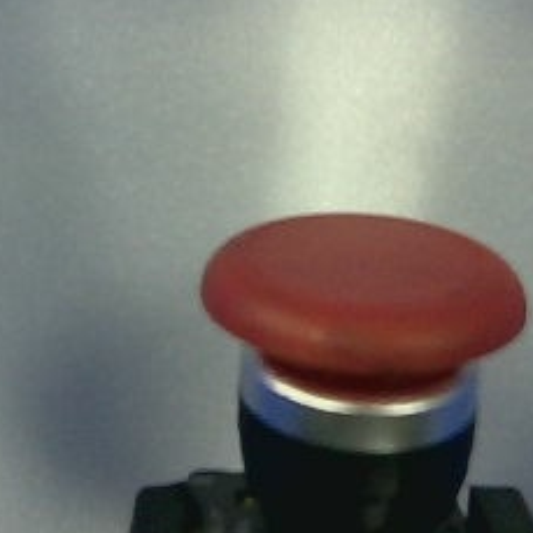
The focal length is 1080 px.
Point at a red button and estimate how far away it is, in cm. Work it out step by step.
Position in the image: (361, 303)
Edges: (205, 306), (524, 306)
Size in pixels = 524 - 205 = 319 px
True size ≈ 4.0 cm
Depth = focal length × true size / size in pixels = 1080 × 4.0 / 319 = 13.5 cm
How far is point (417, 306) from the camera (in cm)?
13.0
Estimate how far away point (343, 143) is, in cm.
17.7
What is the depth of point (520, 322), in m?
0.135
